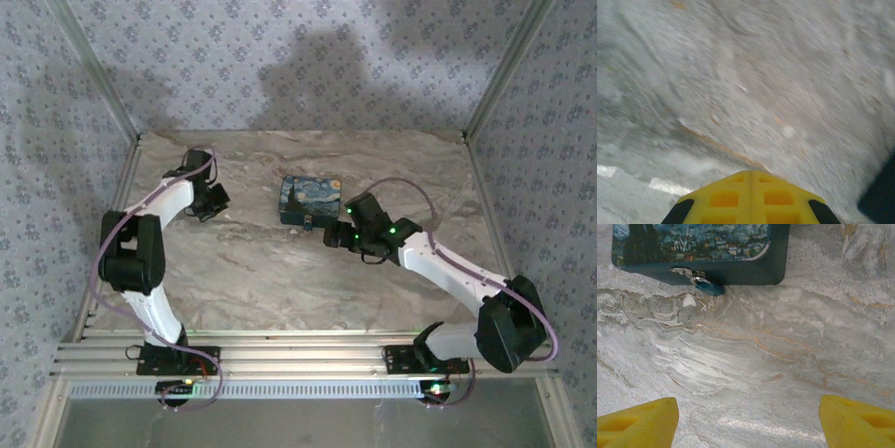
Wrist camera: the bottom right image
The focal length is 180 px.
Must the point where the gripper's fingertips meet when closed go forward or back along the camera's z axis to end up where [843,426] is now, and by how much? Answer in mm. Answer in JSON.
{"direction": "back", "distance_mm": 20}

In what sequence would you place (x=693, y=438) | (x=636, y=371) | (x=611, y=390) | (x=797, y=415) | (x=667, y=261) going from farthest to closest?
(x=611, y=390) > (x=636, y=371) > (x=693, y=438) > (x=797, y=415) > (x=667, y=261)

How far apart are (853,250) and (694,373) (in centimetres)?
22.6

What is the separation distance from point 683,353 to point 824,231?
21.9 centimetres

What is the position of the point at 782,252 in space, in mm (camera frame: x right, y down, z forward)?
(34, -79, 172)

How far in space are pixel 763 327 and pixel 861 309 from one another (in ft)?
0.323

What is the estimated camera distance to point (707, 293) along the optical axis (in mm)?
223

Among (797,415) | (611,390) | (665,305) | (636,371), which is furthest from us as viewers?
(611,390)

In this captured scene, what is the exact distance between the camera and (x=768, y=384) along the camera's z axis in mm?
203

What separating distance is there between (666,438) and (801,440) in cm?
15.5

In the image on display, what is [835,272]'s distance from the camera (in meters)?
0.180

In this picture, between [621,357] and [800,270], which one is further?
[621,357]

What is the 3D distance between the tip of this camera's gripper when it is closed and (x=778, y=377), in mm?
111

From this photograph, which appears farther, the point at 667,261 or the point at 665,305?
the point at 665,305

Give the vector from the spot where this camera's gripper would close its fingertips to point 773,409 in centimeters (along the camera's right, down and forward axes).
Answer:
(2.8, 4.6, 10.7)

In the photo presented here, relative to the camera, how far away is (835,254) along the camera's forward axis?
0.589ft

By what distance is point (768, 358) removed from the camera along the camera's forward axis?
8.02 inches

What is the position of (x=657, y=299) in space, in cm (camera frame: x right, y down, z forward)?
(-13.1, -5.5, 26.6)

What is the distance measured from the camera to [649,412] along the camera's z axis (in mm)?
74

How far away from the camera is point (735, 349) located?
219 millimetres

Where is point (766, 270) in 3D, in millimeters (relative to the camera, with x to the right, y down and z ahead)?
(17, -57, 160)

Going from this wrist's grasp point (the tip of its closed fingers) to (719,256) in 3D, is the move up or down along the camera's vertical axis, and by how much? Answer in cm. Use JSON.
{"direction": "up", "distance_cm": 9.8}

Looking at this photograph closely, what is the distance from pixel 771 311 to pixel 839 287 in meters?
0.071

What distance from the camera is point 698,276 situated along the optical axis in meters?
0.185

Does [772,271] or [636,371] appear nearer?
[772,271]

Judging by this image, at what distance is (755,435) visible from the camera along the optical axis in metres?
0.208

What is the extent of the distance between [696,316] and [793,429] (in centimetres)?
17.6
